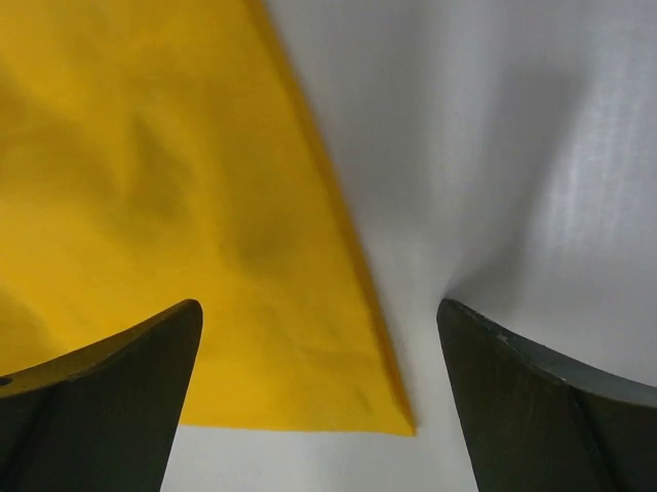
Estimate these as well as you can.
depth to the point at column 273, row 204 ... 14 centimetres
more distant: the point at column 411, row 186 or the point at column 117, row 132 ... the point at column 117, row 132
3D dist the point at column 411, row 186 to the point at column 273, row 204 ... 5 centimetres
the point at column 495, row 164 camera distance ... 11 centimetres
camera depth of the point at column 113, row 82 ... 14 centimetres
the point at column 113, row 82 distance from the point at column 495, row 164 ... 13 centimetres
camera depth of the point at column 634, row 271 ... 12 centimetres
